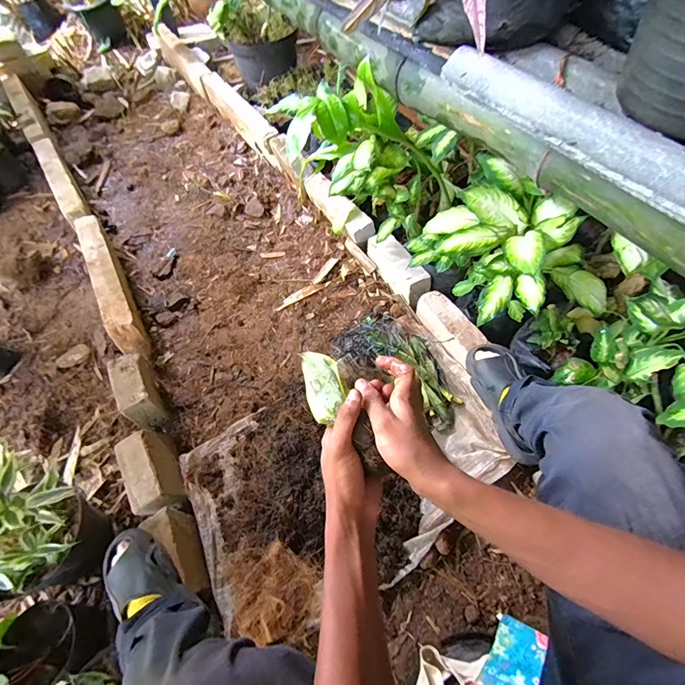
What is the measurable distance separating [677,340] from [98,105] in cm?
276.8

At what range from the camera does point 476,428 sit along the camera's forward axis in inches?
37.07

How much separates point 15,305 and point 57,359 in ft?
1.27

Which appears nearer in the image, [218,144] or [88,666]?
[88,666]

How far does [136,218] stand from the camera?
159.1cm

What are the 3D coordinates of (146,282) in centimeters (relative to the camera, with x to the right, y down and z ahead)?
(-73.2, -22.6, 138.3)

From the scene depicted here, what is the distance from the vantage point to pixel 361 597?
318mm

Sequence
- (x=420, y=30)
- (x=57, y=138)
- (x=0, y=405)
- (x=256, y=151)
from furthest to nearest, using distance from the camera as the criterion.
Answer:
1. (x=57, y=138)
2. (x=256, y=151)
3. (x=0, y=405)
4. (x=420, y=30)

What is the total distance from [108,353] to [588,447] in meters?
1.34

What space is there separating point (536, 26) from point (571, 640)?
2.222 feet

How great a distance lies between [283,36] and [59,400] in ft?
6.82

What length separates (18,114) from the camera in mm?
1930

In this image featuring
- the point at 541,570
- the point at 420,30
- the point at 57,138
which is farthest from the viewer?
the point at 57,138

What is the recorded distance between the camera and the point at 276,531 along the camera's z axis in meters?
0.84

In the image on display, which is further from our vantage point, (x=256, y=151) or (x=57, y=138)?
(x=57, y=138)

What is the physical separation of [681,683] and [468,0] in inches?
24.66

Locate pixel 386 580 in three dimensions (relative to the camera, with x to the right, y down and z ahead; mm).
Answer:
(95, 513, 799)

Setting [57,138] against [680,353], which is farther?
[57,138]

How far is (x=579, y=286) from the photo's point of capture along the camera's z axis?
811mm

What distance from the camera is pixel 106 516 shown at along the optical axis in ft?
3.06

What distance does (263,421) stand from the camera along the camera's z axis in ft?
3.43

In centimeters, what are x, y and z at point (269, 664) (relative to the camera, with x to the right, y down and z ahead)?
(-6.3, 27.6, 31.8)

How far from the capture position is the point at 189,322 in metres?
1.28
